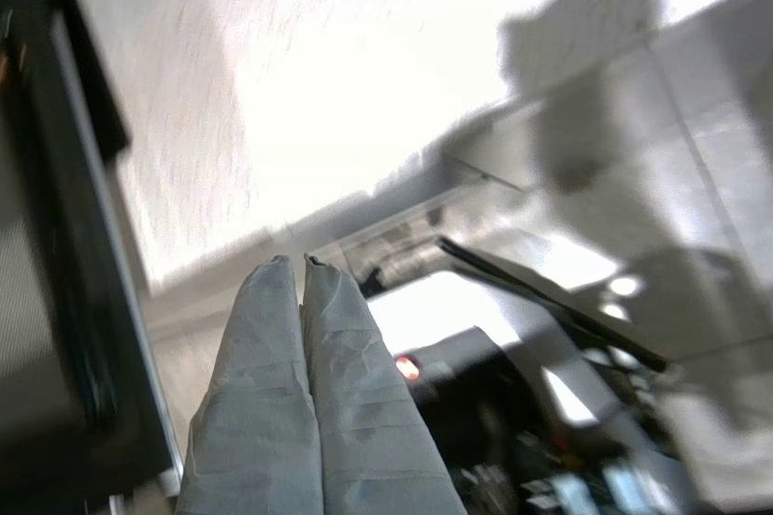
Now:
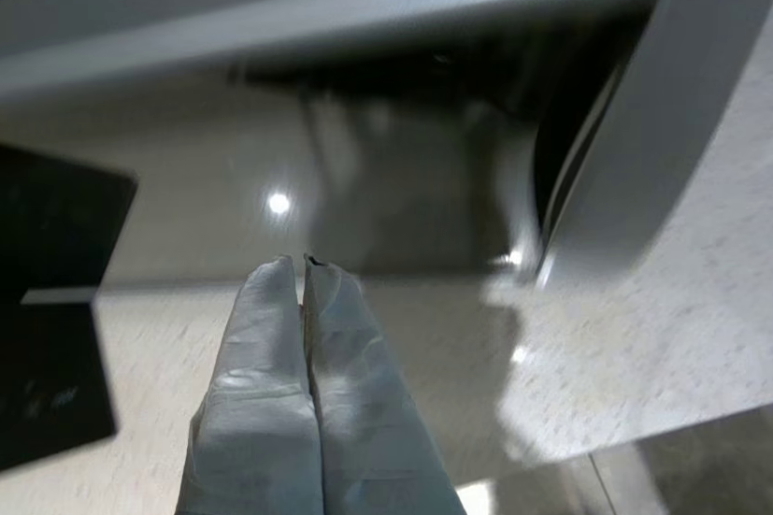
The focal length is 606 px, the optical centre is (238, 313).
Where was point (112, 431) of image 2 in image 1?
[120, 151]
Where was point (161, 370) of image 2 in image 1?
[156, 75]
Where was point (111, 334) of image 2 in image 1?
[102, 49]
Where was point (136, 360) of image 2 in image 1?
[131, 70]
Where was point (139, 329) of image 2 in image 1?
[128, 36]
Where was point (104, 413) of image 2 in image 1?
[109, 134]
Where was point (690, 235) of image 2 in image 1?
out of view
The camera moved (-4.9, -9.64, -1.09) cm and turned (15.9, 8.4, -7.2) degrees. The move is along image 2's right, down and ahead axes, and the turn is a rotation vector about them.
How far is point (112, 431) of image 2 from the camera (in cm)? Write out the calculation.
Match in image 1: (120, 151)
Lens distortion: small
Without the rotation = (120, 151) rotated by (-15.9, -8.4, 7.2) degrees = (42, 301)
Disparity in y = 301 − 431 = -130 px
Pixels from centre = 301 − 313 = -12 px
Depth = (focal length × move down − pixels from centre × move ahead) / disparity = (606 × (-9.64) − (-12) × (-1.09)) / (-130) = (-5841.84 − 13.08) / (-130) = -5854.92 / (-130) = 45.0 cm
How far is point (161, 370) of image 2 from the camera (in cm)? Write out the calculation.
Match in image 1: (156, 75)
Lens distortion: small
Without the rotation = (156, 75) rotated by (-15.9, -8.4, 7.2) degrees = (91, 237)
Disparity in y = 237 − 370 = -133 px
Pixels from centre = 237 − 313 = -76 px
Depth = (focal length × move down − pixels from centre × move ahead) / disparity = (606 × (-9.64) − (-76) × (-1.09)) / (-133) = (-5841.84 − 82.84) / (-133) = -5924.68 / (-133) = 44.5 cm
